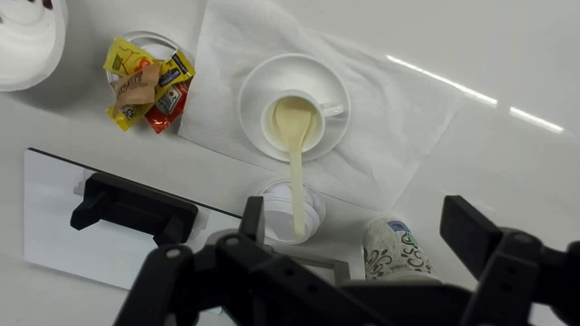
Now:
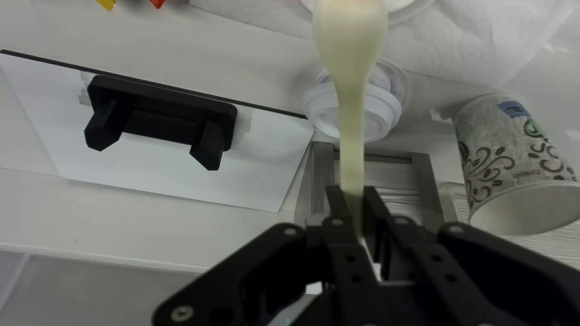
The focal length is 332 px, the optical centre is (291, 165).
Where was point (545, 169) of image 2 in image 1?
[410, 264]
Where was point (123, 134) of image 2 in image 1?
[100, 220]
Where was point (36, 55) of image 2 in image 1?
[55, 154]
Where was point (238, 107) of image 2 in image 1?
[199, 207]
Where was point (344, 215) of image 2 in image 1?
on the gripper
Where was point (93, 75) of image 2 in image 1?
[93, 172]
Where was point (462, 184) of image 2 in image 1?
hidden
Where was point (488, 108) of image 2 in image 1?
[380, 224]
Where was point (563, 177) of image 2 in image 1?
[421, 270]
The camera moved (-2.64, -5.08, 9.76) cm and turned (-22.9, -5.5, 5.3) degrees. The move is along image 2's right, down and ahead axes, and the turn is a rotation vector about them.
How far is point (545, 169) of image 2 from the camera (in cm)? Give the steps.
Same point in image 1: (410, 264)
Lens distortion: small
Without the rotation = (410, 264) rotated by (22.9, 5.5, -5.3) degrees = (446, 117)
Parallax in x = 446 - 545 = -99 px
Pixels from centre = 446 - 291 = 155 px
Depth = (focal length * move right - pixels from centre * move ahead) / parallax = (332 * (-2.64) - 155 * 9.76) / (-99) = (-876.48 - 1512.8) / (-99) = -2389.28 / (-99) = 24.1 cm
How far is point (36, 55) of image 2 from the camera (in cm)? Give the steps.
Same point in image 1: (55, 154)
Lens distortion: small
Without the rotation = (55, 154) rotated by (22.9, 5.5, -5.3) degrees = (77, 39)
Parallax in x = 77 - 36 = 41 px
Pixels from centre = 77 - 291 = -214 px
Depth = (focal length * move right - pixels from centre * move ahead) / parallax = (332 * (-2.64) - (-214) * 9.76) / 41 = (-876.48 - (-2088.64)) / 41 = 1212.16 / 41 = 29.6 cm
